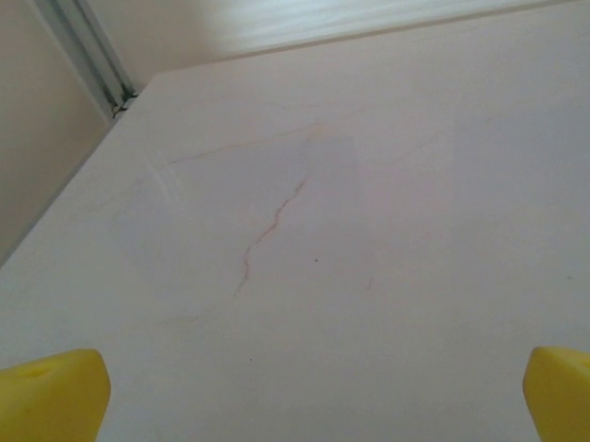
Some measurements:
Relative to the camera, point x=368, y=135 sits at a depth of 29.6 centimeters.
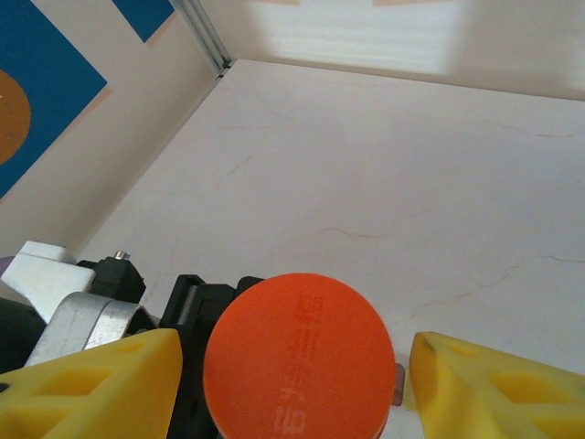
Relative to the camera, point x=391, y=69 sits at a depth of 60.8 centimeters.
